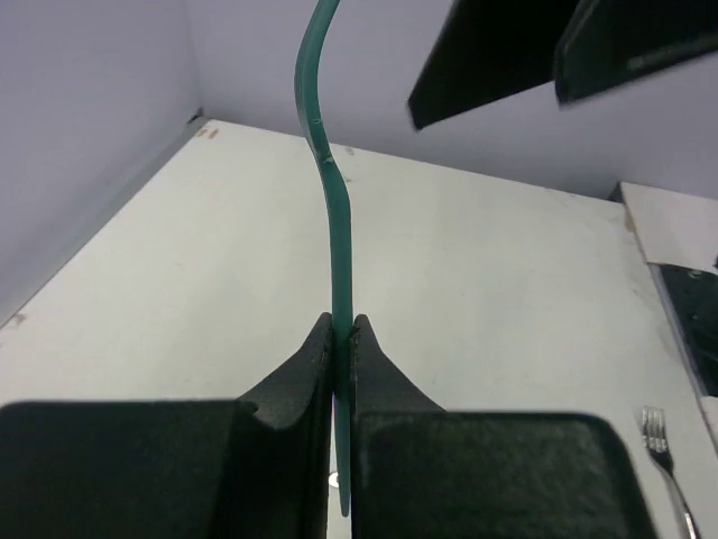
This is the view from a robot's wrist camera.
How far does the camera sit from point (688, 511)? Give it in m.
That's 0.371 metres.
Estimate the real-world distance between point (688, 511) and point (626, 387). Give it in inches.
4.6 inches or so.
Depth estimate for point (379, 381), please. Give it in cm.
About 9.5 centimetres.
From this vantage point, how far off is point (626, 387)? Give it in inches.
I'd say 17.8 inches.
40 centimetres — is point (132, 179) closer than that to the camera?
no
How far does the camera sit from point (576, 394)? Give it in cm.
Estimated at 44.0 centimetres.
